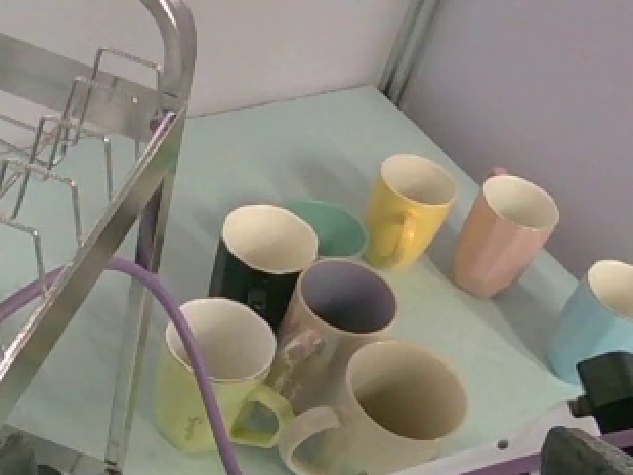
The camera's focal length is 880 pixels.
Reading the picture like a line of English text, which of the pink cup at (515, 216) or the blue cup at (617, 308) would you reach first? the pink cup
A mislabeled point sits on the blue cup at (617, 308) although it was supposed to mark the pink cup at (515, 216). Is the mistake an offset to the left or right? right
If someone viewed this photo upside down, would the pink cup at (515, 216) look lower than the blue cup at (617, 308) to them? yes
